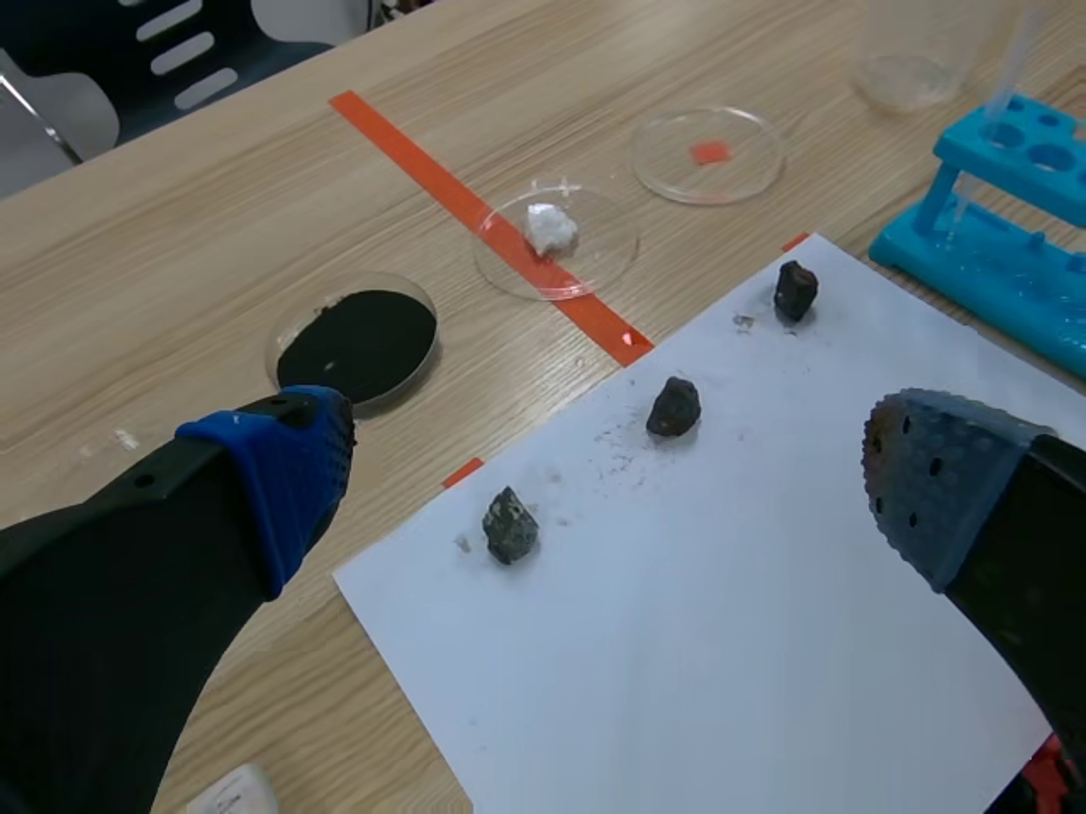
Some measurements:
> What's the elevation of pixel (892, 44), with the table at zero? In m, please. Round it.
about 0.03 metres
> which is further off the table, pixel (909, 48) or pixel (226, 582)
pixel (226, 582)
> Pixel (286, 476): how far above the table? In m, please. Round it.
about 0.18 metres
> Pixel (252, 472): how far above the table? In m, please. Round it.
about 0.19 metres
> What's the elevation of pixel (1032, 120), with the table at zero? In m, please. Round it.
about 0.07 metres
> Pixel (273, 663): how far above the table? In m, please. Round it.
about 0.00 metres
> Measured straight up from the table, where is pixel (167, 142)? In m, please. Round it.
about 0.00 metres
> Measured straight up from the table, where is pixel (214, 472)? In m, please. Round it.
about 0.19 metres
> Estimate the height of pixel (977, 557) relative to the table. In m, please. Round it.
about 0.17 metres
